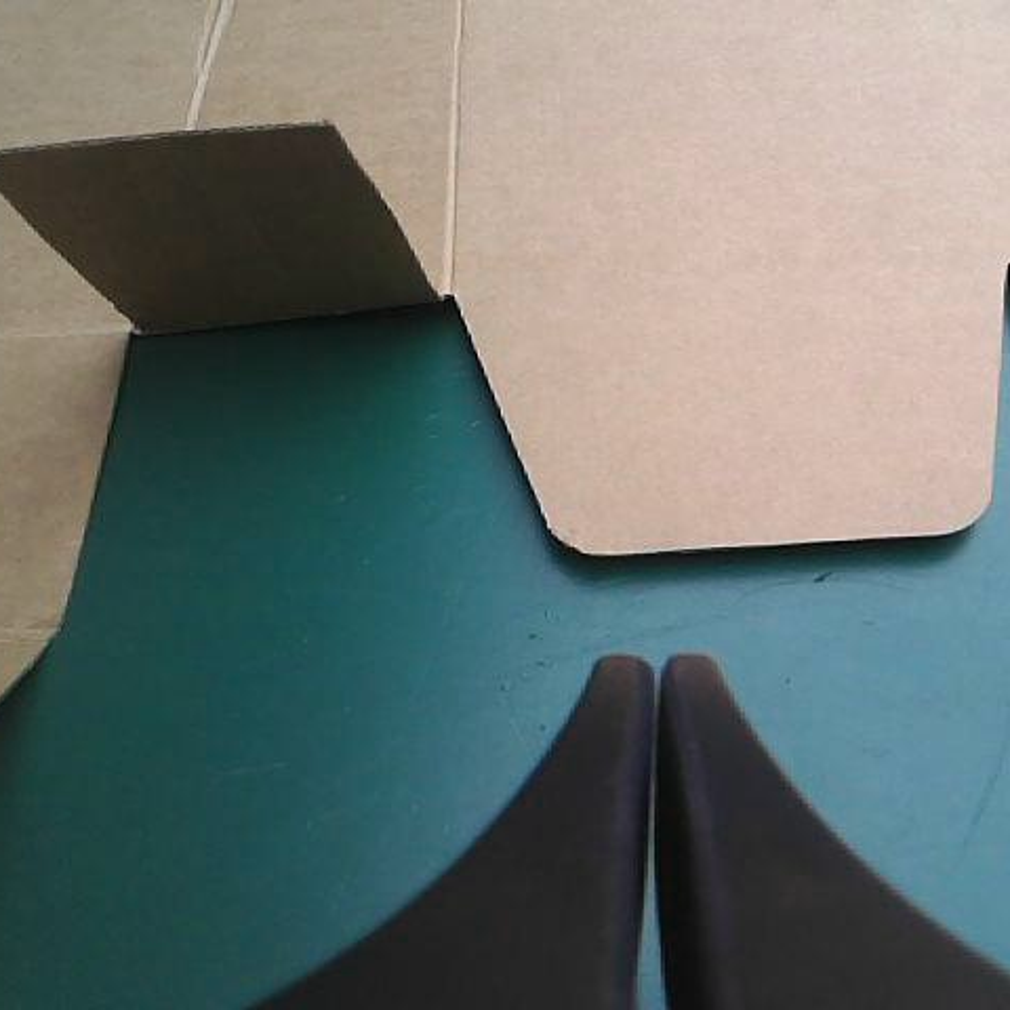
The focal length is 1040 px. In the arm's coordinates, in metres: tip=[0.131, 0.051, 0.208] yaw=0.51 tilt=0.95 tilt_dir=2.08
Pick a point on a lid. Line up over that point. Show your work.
Lid: pixel (813, 253)
Spot straight below the gripper: (637, 933)
Offset right in the picture ≈ 0.054 m
Offset up in the picture ≈ 0.209 m
Picture right, in the arm's axes = (cos(yaw), sin(yaw)) = (cos(0.51), sin(0.51)) = (0.873, 0.488)
Picture up, in the arm's axes = (-sin(yaw), cos(yaw)) = (-0.488, 0.873)
Move = offset right × picture right + offset up × picture up = 0.054 × (0.873, 0.488) + 0.209 × (-0.488, 0.873) = (-0.055, 0.209) m
Target = tip + move = (0.131, 0.051) + (-0.055, 0.209) = (0.076, 0.260) m
Distance to move = √((-0.055)² + 0.209²) = 0.216 m
Lined up already (within 0.02 m)? 0.216 ≥ 0.02, so no
